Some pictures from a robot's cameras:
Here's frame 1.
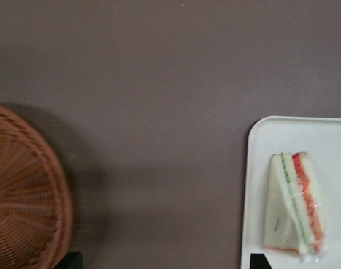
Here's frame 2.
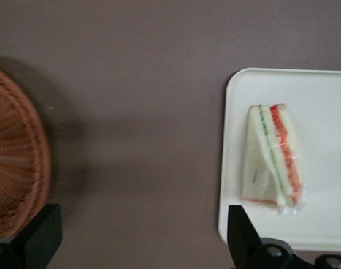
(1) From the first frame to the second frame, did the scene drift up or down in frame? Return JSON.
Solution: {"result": "up"}
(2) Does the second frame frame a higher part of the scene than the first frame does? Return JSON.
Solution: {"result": "no"}
